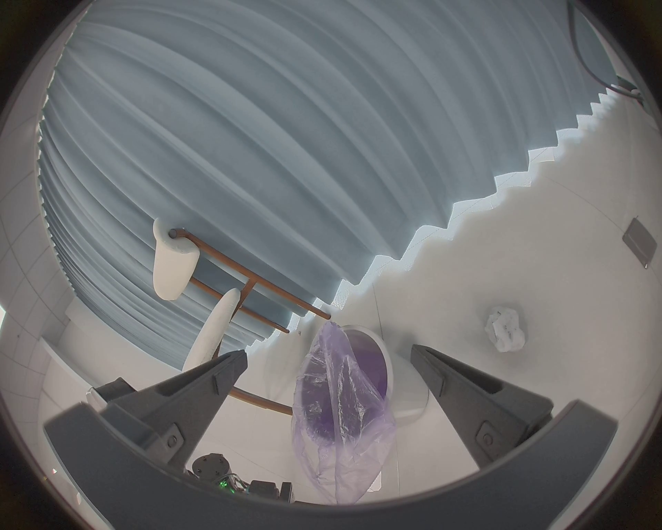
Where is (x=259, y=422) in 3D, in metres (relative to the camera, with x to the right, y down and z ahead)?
(-0.357, 0.796, 0.696)

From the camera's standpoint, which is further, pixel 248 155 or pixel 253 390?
pixel 253 390

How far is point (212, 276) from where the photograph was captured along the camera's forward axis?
2.536ft

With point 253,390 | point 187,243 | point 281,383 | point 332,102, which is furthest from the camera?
point 253,390

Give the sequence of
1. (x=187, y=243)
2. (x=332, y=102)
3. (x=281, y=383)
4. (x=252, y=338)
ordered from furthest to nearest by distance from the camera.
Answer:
(x=252, y=338)
(x=281, y=383)
(x=187, y=243)
(x=332, y=102)

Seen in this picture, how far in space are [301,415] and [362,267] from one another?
57.3 cm

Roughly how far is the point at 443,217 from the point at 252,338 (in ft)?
4.257

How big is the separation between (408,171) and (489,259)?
0.352 metres

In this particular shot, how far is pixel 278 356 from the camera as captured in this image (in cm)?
94.6

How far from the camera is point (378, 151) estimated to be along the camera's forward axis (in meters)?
0.480

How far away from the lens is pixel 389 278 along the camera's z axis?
0.696m

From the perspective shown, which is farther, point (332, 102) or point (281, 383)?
point (281, 383)

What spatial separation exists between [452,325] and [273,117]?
0.712m

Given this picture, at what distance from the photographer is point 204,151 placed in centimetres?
42.2

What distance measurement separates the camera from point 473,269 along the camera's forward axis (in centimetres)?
43.9

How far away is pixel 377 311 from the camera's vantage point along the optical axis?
643mm

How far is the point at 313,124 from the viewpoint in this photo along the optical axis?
1.410 ft

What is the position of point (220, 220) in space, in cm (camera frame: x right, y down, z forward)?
(-39.4, -16.1, 57.4)

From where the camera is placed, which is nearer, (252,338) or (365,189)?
(365,189)

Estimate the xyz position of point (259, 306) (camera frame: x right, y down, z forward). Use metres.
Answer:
(-0.376, 0.218, 0.915)

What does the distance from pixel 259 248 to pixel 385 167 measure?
20.78 inches

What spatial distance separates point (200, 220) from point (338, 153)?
58.7cm

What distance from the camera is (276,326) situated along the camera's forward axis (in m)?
0.968
